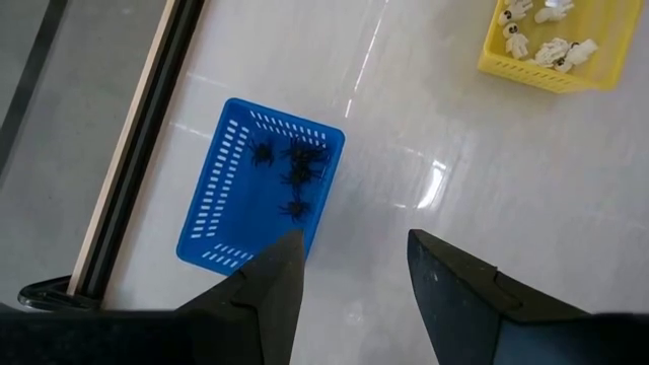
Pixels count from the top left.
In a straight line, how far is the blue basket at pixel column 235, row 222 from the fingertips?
The Euclidean distance from the gripper fingertips to the blue basket at pixel column 235, row 222 is 25.7 cm.
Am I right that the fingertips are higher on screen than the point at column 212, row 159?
No.
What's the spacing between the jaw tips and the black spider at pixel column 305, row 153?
The separation between the fingertips and the black spider at pixel column 305, row 153 measures 23.6 cm.
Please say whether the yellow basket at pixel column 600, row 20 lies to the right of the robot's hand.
yes
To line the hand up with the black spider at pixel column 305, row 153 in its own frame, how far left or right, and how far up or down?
To line the gripper up with the black spider at pixel column 305, row 153 in its own frame, it should move 3.3 cm left and 2.8 cm down.
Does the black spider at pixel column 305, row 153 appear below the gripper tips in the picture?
No.
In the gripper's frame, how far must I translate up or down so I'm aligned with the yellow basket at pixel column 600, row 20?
For the arm to point straight at the yellow basket at pixel column 600, row 20, its up/down shift in the tool frame is 9.7 cm up.
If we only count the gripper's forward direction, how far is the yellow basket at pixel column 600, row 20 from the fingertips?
The remaining forward travel before the fingers are even with the yellow basket at pixel column 600, row 20 is 24.9 cm.
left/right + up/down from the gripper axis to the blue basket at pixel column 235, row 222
The in-plane displacement from the gripper axis to the blue basket at pixel column 235, row 222 amounts to 10.7 cm left and 9.8 cm down.
